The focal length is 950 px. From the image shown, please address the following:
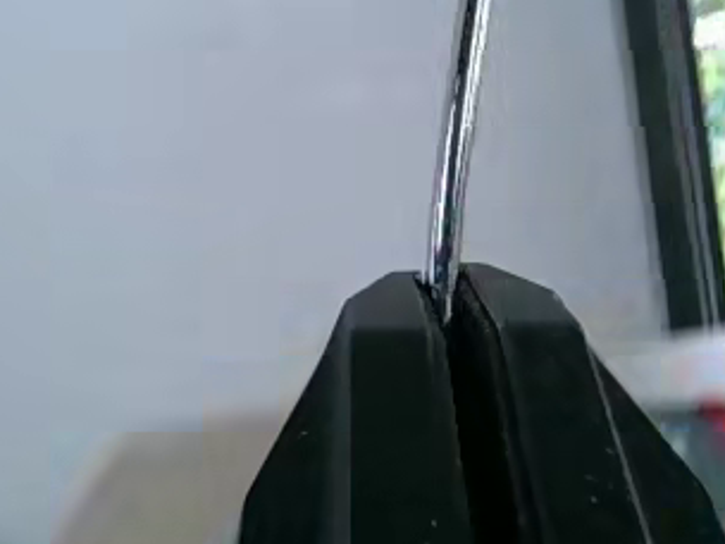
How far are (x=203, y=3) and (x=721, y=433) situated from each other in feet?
1.808

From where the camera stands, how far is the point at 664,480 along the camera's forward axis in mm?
65

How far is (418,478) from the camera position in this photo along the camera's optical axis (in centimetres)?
6.5

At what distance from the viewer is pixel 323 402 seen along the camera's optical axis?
0.073 metres

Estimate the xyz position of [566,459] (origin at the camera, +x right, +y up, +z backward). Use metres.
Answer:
(0.014, -0.013, -0.065)

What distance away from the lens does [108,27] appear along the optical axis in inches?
31.17

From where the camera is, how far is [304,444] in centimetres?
7.0

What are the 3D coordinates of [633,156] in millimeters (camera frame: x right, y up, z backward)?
(262, 112, -899)

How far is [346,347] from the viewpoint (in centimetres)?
7.7

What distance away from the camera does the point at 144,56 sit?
79.8cm

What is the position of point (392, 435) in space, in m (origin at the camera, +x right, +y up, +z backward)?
(0.002, -0.012, -0.068)

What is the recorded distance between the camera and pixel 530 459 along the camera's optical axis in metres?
0.065

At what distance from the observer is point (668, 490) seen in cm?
6.4
